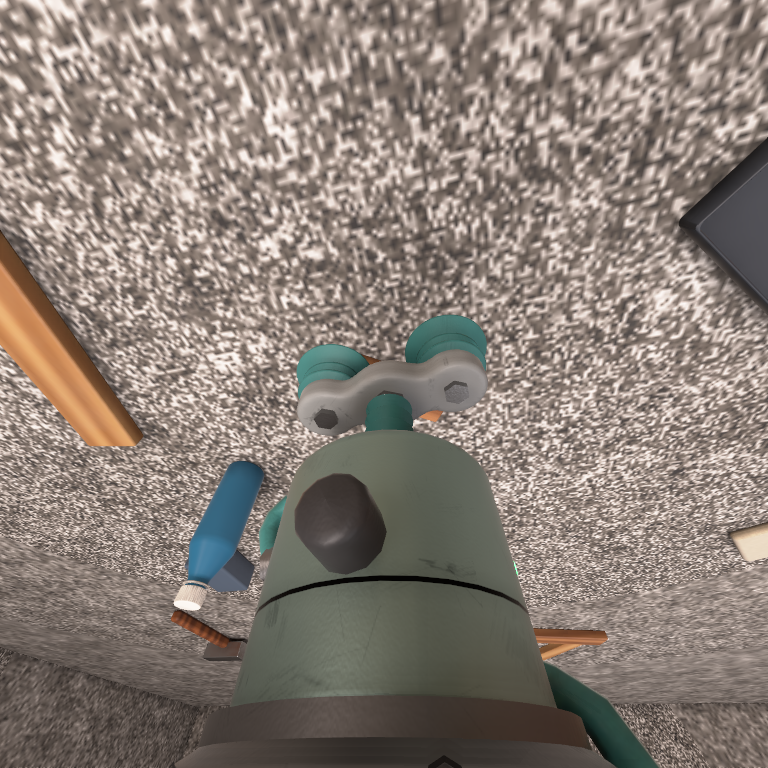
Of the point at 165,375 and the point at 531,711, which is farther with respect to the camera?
the point at 165,375

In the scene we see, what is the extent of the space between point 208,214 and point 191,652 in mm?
1719

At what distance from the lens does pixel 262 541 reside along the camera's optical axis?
0.08 m

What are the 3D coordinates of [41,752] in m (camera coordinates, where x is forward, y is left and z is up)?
(1.389, 1.499, -1.613)

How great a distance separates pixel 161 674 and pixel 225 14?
2375mm

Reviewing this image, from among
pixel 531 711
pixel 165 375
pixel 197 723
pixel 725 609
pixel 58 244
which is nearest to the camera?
pixel 531 711

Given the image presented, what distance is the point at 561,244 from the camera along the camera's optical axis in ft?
1.03

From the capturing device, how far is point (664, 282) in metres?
0.34

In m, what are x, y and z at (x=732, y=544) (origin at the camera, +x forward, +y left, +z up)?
(0.662, -0.727, -0.335)

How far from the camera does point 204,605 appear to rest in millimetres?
961

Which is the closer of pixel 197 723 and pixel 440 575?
pixel 440 575

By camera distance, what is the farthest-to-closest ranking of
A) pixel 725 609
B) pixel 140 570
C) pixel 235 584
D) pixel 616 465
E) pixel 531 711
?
pixel 725 609, pixel 140 570, pixel 235 584, pixel 616 465, pixel 531 711

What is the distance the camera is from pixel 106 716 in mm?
1646

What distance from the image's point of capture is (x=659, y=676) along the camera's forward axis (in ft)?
4.42

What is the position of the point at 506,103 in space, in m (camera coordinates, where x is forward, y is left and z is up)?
(0.252, -0.097, 0.223)

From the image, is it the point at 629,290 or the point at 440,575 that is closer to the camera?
the point at 440,575

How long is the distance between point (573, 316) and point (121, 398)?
0.61 meters

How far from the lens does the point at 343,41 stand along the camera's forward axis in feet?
0.77

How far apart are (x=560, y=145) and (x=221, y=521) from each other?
0.57m

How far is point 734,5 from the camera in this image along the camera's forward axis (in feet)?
0.72

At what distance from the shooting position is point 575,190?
28.7 cm

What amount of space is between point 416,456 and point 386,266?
11.88 inches

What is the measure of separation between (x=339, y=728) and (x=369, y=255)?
0.34 m
